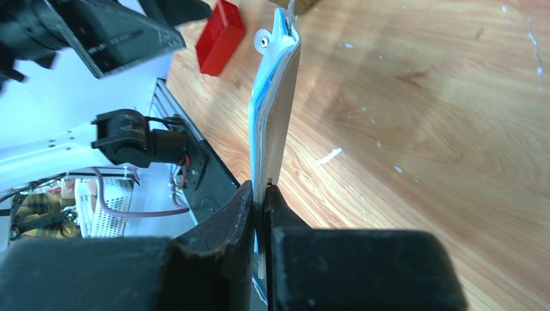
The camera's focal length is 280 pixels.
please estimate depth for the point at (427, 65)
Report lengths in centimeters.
20.3cm.
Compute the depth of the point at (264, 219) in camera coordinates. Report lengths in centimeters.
9.8cm.
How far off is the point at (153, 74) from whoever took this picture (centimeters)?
74.2cm.
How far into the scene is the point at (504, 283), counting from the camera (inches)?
6.3in.
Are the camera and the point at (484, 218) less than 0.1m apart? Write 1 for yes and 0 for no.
0
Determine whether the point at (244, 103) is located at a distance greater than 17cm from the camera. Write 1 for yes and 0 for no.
1
